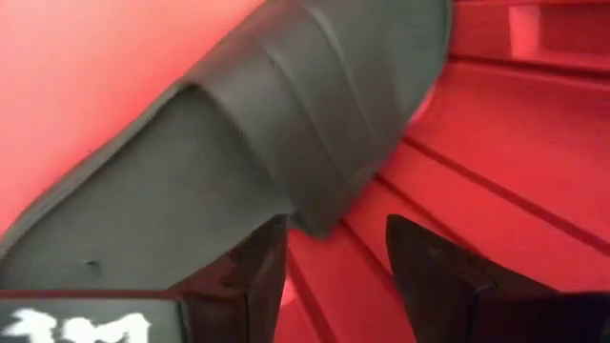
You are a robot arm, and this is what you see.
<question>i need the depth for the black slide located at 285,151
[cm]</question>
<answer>12.0cm</answer>
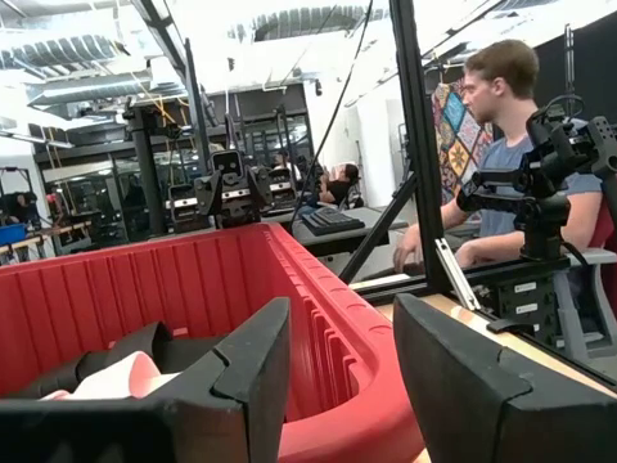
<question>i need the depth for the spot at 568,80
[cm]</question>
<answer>289.4cm</answer>
